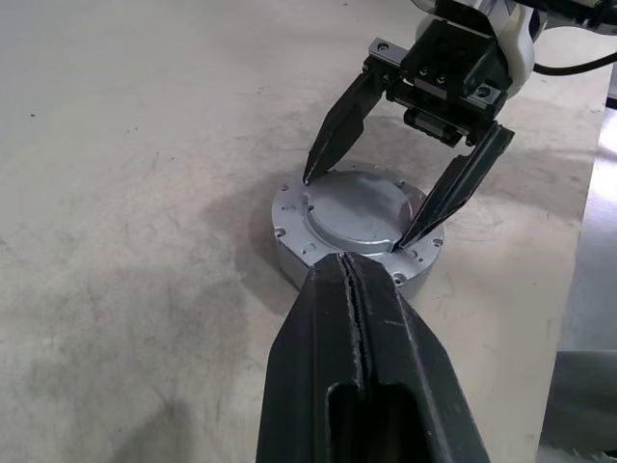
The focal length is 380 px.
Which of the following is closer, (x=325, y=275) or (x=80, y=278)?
(x=325, y=275)

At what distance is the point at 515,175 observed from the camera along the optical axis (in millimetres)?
278

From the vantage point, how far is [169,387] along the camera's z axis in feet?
0.552

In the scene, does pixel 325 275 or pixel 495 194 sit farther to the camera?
pixel 495 194

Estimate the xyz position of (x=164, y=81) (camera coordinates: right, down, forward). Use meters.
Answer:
(-0.133, -0.142, 0.352)

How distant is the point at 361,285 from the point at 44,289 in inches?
7.70

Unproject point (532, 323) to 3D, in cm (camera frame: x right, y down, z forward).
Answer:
(11.5, 4.6, 19.4)

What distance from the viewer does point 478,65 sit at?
169 mm

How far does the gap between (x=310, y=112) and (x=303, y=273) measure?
0.601ft

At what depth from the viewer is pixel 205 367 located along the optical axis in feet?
0.574

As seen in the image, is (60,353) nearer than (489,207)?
Yes

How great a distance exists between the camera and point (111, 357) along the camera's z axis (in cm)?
17.7

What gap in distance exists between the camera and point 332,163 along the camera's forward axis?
213 mm

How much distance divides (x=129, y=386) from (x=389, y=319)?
0.148m

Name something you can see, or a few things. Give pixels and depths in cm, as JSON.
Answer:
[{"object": "silver motor housing", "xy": [359, 207], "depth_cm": 19.6}]

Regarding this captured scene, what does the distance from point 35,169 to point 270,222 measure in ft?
0.573

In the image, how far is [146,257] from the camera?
0.217 metres

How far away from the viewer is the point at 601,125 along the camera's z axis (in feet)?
1.086
